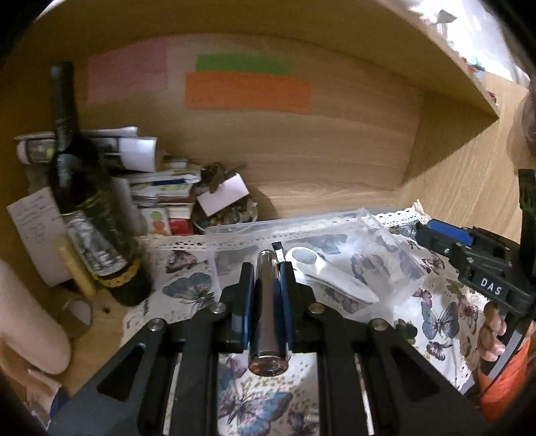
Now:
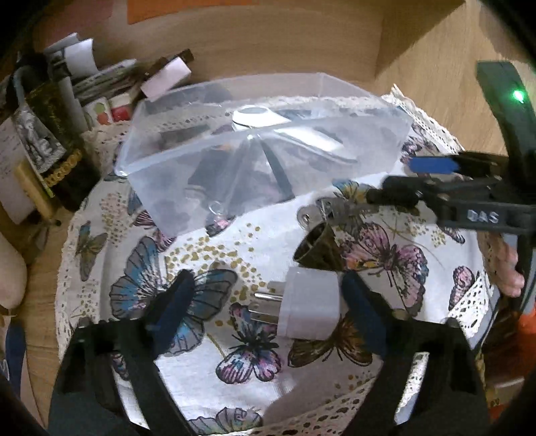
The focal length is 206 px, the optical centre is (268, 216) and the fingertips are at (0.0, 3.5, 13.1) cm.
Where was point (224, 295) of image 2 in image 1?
[284, 407]
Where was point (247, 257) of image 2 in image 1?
[300, 384]
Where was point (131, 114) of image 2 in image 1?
[190, 230]
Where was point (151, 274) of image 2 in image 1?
[230, 392]
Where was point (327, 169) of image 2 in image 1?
[355, 310]
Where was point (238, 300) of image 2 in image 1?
[293, 410]
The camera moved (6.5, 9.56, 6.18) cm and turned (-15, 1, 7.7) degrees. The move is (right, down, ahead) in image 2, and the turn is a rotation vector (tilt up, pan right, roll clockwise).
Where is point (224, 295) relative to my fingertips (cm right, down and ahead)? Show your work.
Match in image 1: (284, 407)
Lens distortion: too large to triangulate
Depth ~ 12.4 cm
Right of the camera ~ -2.8 cm
Down from the camera ~ 5.1 cm
Offset = (right, down, depth) - fingertips = (-2.8, 5.1, 12.4) - (0.0, 3.5, 13.1) = (-2.8, 1.6, -0.7) cm
Between the fingers? maybe
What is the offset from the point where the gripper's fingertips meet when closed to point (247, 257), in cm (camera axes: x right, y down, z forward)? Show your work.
Match in image 1: (300, 384)
Lens distortion: too large to triangulate
Depth ~ 14.1 cm
Right of the camera = (x - centre x) * depth / focal length = (247 - 268) * 14.1 / 206 = -1.4 cm
Down from the camera = (y - centre y) * depth / focal length = (257 - 216) * 14.1 / 206 = 2.8 cm
Offset = (right, down, depth) - fingertips = (-1.4, 2.8, 14.1) - (0.0, 3.5, 13.1) = (-1.4, -0.7, 1.0) cm
Between the fingers? maybe
